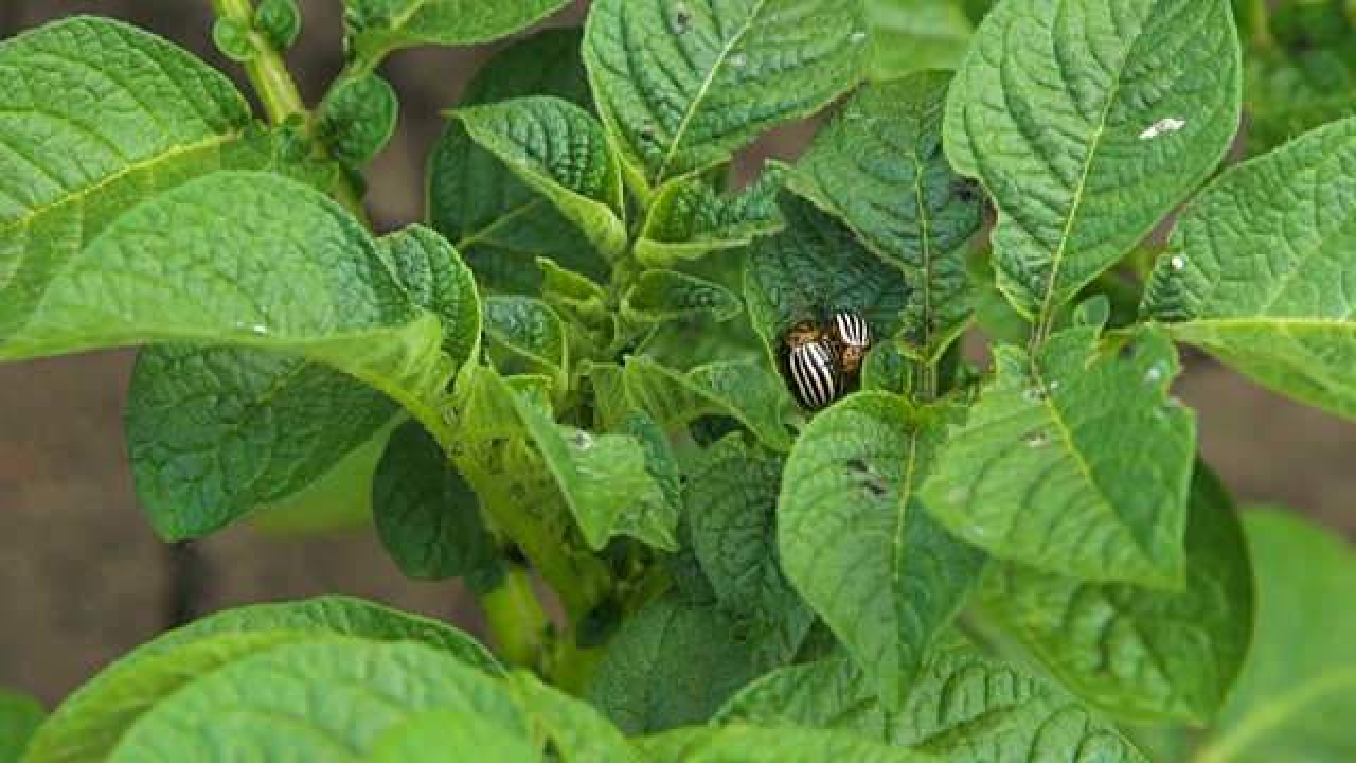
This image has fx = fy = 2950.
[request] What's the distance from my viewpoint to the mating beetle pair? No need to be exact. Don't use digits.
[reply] sixteen inches
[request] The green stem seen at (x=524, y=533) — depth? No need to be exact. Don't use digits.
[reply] sixteen inches
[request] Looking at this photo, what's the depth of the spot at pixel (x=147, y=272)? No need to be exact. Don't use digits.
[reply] fourteen inches
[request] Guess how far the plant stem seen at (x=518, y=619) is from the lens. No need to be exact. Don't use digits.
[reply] eighteen inches
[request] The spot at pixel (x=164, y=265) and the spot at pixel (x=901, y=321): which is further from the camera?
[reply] the spot at pixel (x=901, y=321)
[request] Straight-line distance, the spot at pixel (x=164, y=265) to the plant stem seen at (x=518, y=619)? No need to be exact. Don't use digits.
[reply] five inches
